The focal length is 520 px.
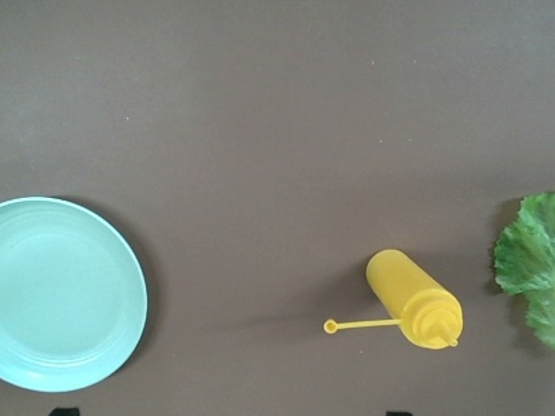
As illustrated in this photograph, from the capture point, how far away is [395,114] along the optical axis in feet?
1.65

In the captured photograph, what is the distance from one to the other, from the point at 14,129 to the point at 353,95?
0.33 meters

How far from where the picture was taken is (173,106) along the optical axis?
1.629ft

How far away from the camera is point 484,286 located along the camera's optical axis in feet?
1.75

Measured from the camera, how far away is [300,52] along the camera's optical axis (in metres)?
0.49

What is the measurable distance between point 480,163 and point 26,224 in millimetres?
449

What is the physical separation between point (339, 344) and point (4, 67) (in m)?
0.43

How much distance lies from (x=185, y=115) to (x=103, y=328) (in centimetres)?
23.1

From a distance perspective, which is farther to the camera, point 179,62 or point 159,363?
point 159,363

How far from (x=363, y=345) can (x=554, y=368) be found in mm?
211

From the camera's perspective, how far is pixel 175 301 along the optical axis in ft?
1.73

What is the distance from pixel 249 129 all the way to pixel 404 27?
173mm

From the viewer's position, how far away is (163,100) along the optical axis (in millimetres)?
495

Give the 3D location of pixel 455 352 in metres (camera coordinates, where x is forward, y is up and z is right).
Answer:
(0.543, -0.154, 0.189)

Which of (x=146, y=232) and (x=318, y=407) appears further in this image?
(x=318, y=407)

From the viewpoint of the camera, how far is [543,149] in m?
0.51

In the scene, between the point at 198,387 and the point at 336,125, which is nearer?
the point at 336,125

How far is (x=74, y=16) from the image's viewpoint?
0.48 metres

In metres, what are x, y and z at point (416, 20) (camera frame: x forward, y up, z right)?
(0.491, 0.174, 0.129)

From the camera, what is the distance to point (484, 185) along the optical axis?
517 millimetres

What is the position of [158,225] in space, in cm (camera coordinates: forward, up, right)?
(51.3, -1.8, -11.8)
